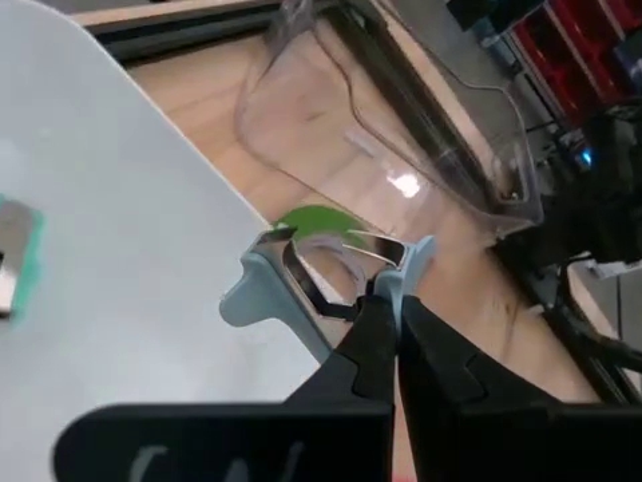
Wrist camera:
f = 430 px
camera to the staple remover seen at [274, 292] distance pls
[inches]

5.0 in

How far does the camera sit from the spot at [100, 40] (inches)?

10.0 in

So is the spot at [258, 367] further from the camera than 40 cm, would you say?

no

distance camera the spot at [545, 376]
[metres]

0.467 m

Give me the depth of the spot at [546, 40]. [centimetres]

366.3 cm

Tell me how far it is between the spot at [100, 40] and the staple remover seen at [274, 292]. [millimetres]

212 mm

